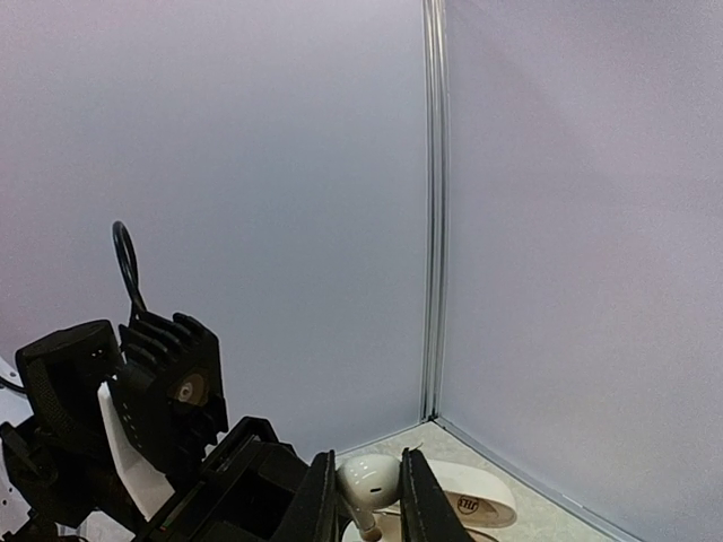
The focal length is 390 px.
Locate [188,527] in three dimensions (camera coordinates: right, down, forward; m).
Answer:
(-0.067, 0.099, 0.115)

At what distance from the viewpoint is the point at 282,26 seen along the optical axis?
0.544m

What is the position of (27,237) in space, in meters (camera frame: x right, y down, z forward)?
(-0.483, -0.046, 0.408)

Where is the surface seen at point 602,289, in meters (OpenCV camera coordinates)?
(0.336, 0.028, 0.470)

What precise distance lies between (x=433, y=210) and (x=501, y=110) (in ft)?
0.793

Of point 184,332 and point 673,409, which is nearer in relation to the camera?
point 184,332

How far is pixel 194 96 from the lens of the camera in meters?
0.501

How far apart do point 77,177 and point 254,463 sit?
0.510m

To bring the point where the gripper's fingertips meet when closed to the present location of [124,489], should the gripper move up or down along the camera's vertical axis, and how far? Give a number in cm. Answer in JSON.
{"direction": "down", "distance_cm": 6.1}

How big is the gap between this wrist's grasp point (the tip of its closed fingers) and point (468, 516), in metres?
0.045

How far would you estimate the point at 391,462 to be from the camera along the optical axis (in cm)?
9.0

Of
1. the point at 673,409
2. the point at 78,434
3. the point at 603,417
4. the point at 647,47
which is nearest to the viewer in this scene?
the point at 78,434

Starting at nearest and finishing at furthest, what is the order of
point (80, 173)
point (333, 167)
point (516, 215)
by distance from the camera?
point (80, 173) → point (516, 215) → point (333, 167)

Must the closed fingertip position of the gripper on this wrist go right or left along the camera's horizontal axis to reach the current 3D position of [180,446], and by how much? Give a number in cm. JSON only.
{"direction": "left", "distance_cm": 6.1}

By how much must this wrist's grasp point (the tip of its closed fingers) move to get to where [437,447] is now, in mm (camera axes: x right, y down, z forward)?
(145, 295, 597)

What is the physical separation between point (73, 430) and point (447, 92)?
2.498 feet

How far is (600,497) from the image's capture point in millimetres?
463

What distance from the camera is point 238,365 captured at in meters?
0.610

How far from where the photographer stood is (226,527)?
0.377 ft

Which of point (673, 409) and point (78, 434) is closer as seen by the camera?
point (78, 434)

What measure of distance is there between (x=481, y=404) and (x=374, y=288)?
0.314m

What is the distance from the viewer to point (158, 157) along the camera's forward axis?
49.3 cm

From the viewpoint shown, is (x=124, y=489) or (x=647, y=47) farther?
(x=647, y=47)

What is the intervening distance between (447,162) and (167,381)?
70.5 centimetres

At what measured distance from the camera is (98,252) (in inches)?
18.51

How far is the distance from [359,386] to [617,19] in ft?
2.527

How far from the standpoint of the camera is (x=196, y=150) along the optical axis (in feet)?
1.705
